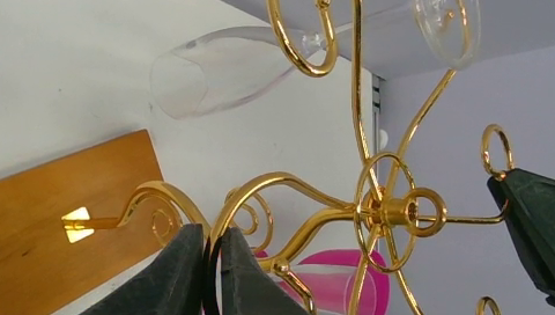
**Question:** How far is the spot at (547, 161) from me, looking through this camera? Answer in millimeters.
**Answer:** 811

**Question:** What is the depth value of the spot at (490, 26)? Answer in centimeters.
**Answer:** 75.4

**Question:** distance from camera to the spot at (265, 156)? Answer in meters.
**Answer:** 0.673

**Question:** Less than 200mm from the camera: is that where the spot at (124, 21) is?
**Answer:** no

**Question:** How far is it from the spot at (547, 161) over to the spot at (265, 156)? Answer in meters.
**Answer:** 0.454

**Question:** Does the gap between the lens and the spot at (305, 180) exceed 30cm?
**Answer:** yes

